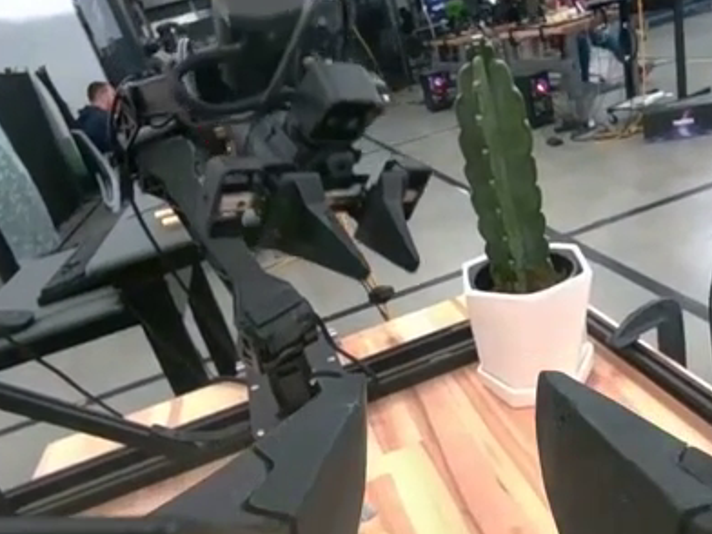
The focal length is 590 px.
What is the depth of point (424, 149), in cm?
568.9
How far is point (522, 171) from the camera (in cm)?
56.3
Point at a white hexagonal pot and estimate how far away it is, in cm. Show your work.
Location: (533, 340)
Edges: (475, 336), (586, 317)
Span in pixels = sqrt((586 - 475)**2 + (336 - 317)**2) = 113 px
True span ~ 11.6 cm
Distance = focal length * true span / span in pixels = 590 * 11.6 / 113 = 60.6 cm
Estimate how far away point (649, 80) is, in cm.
497.9
